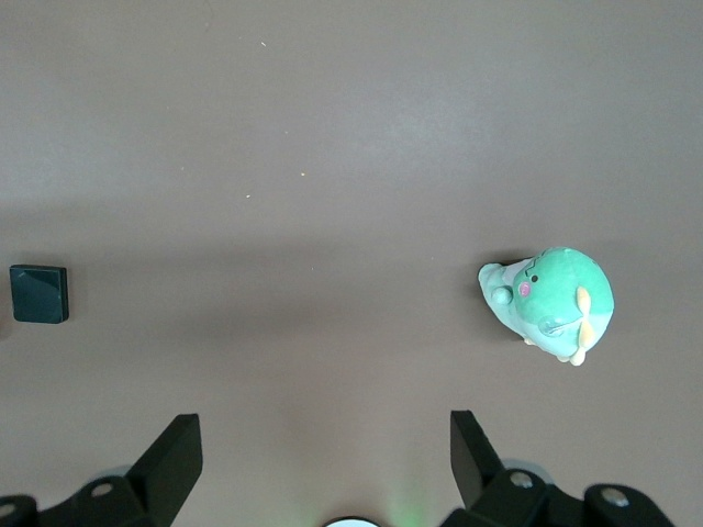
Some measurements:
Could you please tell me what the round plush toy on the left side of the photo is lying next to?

The plush toy is actually on the right side of the photo, lying by itself on the bare surface.

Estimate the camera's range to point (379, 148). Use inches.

23.0 inches.

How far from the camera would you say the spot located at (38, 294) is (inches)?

24.0 inches.

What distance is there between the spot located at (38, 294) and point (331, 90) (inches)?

20.1 inches.

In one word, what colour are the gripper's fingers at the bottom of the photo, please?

Black

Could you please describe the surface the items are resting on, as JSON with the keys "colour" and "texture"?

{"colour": "grey", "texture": "smooth"}

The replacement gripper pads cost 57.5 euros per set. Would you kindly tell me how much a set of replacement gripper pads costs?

57.5 euros per set

